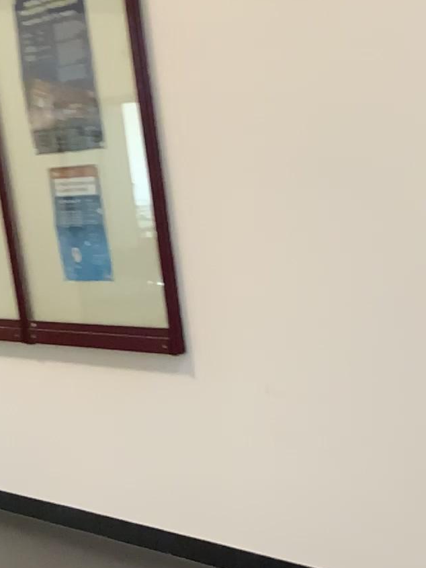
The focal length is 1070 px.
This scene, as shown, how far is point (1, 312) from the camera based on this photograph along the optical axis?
4.57m

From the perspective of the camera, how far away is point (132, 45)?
3.65 meters

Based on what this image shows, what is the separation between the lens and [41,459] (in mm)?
4544

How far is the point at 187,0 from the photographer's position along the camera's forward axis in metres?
3.45

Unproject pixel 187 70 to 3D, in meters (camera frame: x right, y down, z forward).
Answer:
(-0.08, -0.67, 3.51)

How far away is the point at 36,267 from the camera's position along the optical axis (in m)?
4.31

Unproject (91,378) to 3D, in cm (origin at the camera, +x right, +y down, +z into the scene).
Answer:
(-47, 37, 420)

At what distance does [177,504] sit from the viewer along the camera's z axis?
394 centimetres

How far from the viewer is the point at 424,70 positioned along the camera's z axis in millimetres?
2838

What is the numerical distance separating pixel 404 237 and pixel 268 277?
22.6 inches

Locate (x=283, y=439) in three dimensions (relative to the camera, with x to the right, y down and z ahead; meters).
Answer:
(0.23, 0.51, 3.47)

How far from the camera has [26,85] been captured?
414cm

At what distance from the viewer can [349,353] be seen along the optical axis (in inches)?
126
